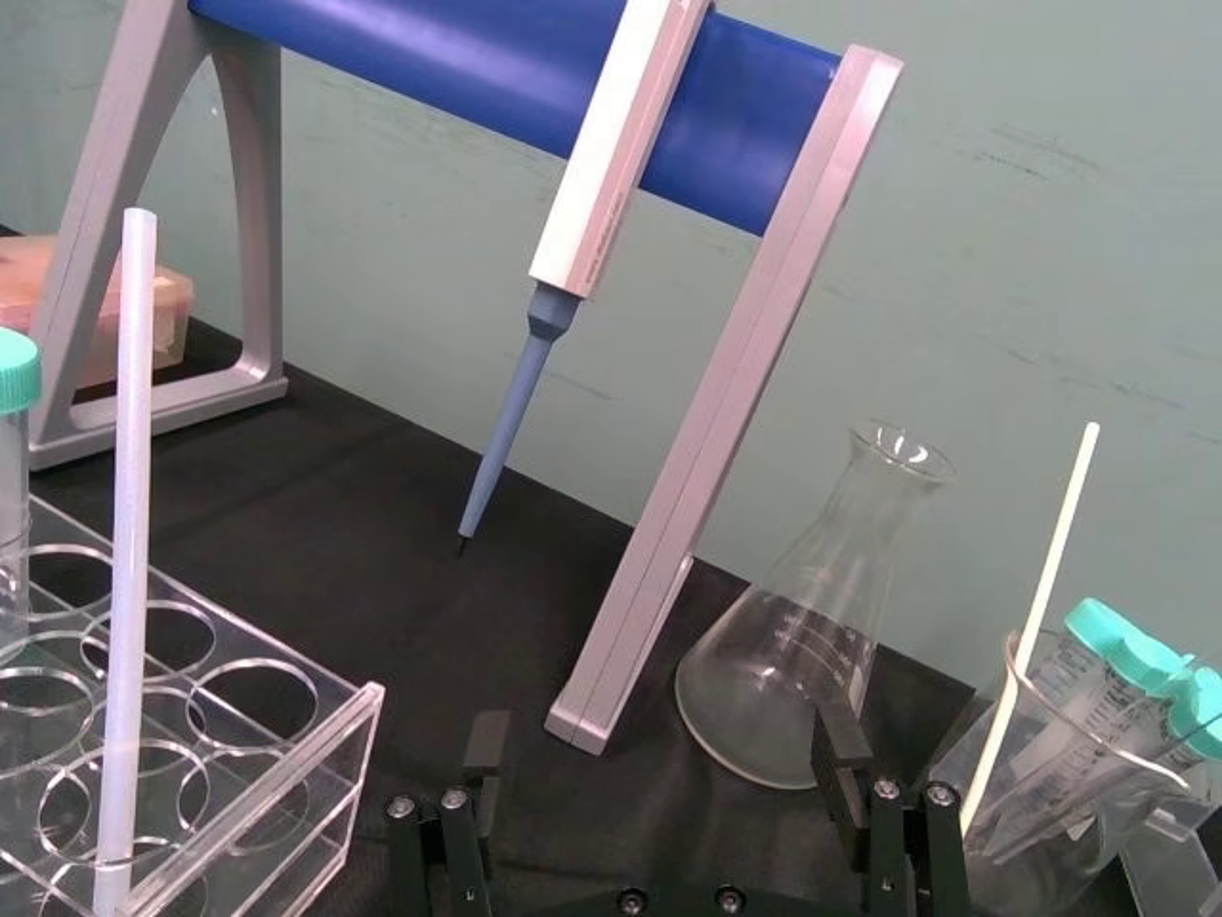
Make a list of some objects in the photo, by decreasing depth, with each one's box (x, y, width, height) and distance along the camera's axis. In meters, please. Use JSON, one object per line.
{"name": "orange plastic container", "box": [0, 237, 195, 151], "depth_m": 0.401}
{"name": "glass beaker", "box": [676, 422, 277, 367], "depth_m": 0.305}
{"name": "white plastic rod", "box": [960, 422, 140, 415], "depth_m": 0.279}
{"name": "glass beaker", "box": [930, 632, 269, 285], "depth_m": 0.279}

